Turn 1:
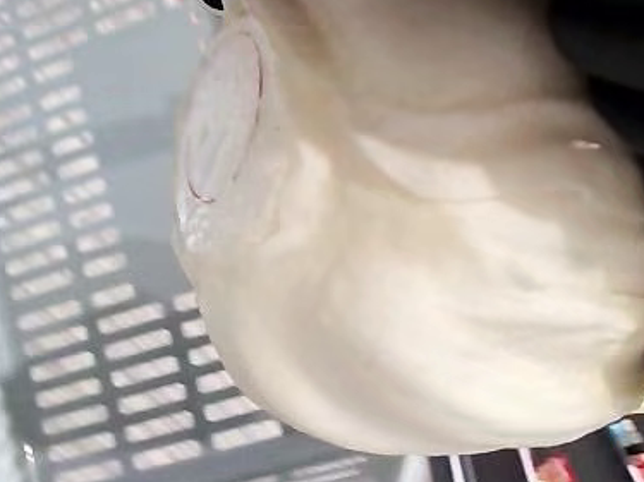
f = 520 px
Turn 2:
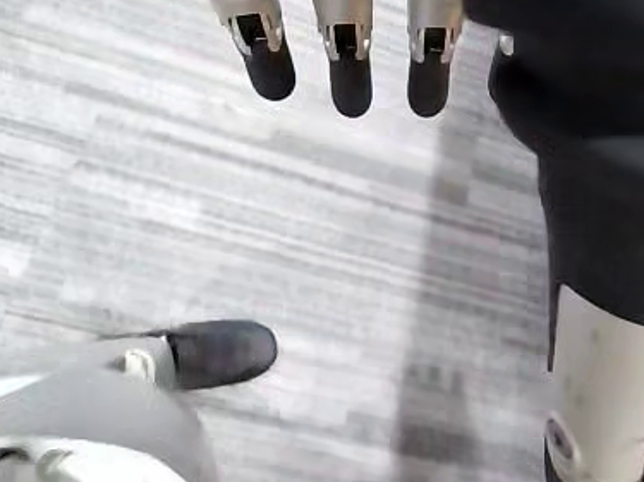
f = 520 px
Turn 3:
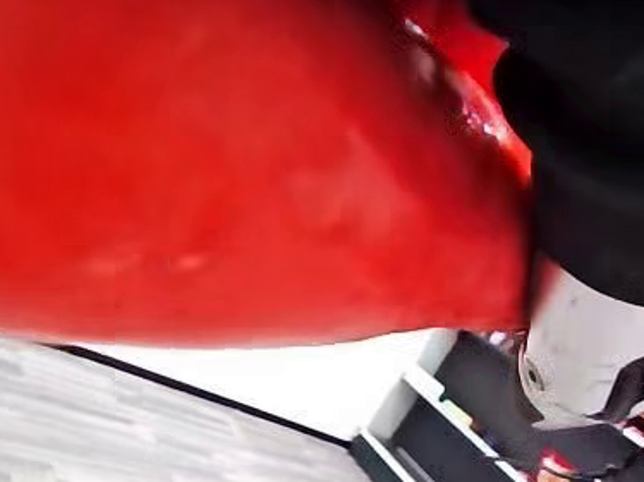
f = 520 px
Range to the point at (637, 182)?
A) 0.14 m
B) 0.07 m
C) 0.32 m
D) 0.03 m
B)
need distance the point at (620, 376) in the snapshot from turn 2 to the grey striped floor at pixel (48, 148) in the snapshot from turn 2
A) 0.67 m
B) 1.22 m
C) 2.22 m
A)
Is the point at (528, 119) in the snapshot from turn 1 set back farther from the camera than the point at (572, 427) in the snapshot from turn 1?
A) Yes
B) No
B)
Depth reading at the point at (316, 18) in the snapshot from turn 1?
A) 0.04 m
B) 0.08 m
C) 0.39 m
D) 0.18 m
B)
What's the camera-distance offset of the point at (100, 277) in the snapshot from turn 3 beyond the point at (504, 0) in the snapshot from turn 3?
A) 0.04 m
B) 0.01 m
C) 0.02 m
C)
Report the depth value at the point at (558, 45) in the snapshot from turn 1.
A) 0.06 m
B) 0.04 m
A)
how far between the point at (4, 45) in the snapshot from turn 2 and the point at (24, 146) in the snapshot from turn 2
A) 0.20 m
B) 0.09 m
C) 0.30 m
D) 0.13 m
D)
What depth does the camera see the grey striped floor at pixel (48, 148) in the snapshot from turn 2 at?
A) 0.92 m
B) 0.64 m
B)
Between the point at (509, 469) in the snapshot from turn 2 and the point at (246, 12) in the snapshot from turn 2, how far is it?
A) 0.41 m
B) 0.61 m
B)
